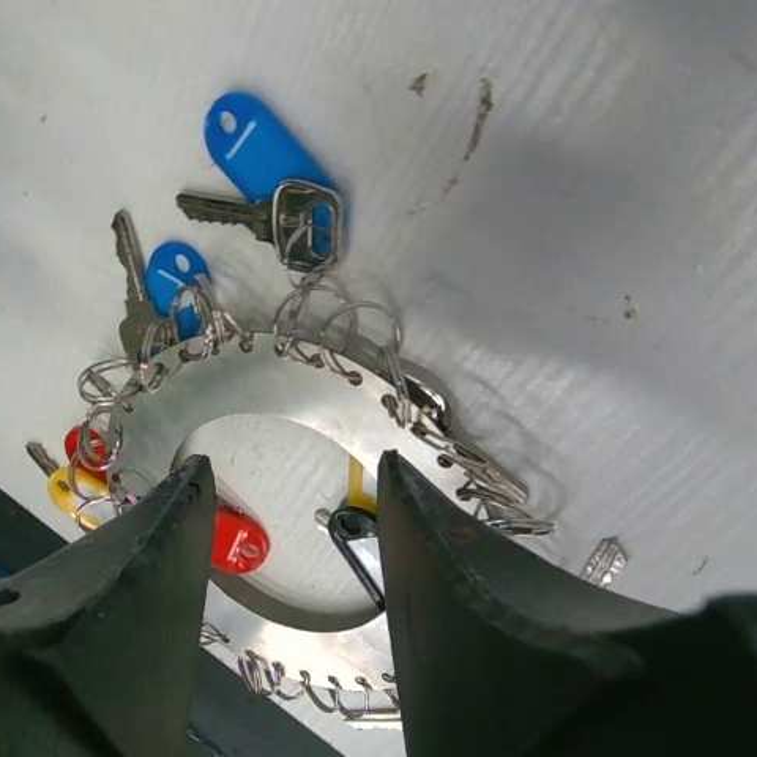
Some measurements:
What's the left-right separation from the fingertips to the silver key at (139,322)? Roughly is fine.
5 centimetres left

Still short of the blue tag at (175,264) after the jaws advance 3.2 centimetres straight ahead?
yes

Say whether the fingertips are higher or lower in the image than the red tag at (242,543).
higher

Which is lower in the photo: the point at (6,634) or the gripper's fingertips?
the point at (6,634)

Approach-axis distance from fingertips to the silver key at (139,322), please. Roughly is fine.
7 centimetres

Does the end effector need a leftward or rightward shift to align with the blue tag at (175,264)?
left

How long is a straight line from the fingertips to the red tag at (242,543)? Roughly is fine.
10 centimetres

